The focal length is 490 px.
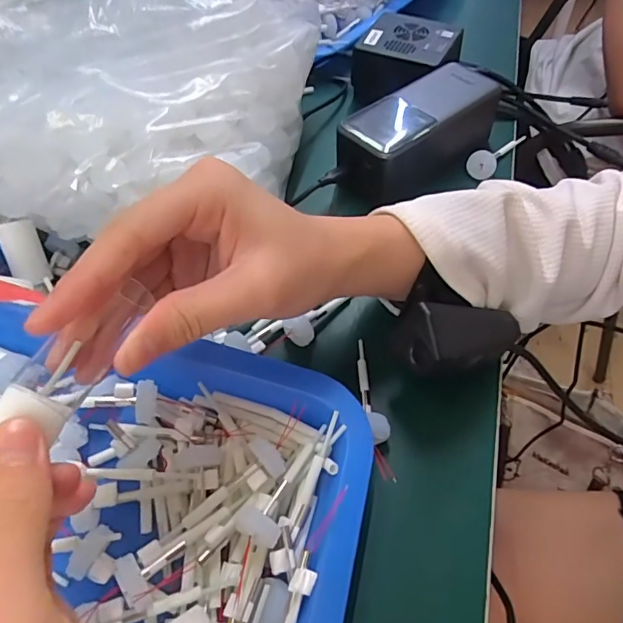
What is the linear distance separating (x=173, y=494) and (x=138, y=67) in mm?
241

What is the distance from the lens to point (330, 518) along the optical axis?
215mm

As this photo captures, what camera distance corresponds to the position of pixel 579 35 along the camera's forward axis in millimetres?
776

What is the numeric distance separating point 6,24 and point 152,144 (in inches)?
3.55

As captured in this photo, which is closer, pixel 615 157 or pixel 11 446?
pixel 11 446

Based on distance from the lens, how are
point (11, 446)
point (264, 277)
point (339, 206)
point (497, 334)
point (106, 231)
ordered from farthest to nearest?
point (339, 206)
point (497, 334)
point (264, 277)
point (106, 231)
point (11, 446)

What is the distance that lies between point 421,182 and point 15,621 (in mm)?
317

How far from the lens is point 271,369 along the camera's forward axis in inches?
9.80

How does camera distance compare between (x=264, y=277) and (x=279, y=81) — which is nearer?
(x=264, y=277)

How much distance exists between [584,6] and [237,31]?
97.8 cm

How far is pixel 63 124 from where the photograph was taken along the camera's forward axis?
28.2 centimetres

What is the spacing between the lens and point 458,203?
248 mm

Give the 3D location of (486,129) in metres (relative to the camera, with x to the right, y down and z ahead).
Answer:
(0.142, -0.148, 0.391)

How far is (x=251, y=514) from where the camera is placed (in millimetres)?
212

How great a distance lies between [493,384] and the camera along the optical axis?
26.7cm

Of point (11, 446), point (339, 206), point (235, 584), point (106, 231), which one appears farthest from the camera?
point (339, 206)

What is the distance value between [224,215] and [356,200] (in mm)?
187

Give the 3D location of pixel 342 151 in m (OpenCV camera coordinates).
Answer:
(0.022, -0.114, 0.345)

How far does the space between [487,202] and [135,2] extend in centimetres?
33.2

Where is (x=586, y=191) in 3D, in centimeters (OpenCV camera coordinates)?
(16.2, -7.1, 28.2)

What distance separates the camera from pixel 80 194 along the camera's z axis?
285 mm

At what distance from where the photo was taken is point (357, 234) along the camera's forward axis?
9.11 inches

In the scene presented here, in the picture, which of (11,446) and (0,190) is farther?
(0,190)
